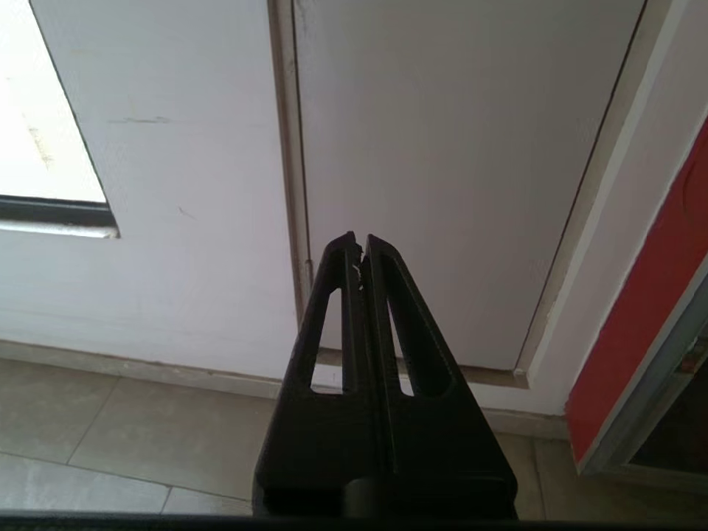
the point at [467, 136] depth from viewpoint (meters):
0.84
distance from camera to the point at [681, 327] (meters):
0.77
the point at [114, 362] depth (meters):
1.34
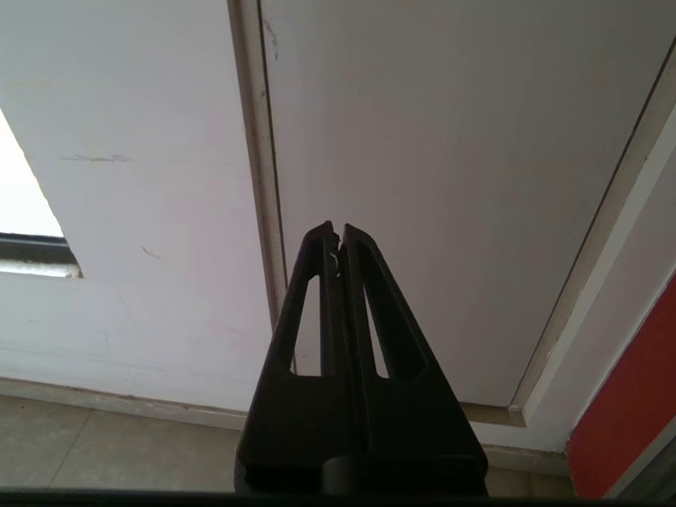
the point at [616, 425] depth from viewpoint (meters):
0.86
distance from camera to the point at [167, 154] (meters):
0.71
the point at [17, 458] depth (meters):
1.14
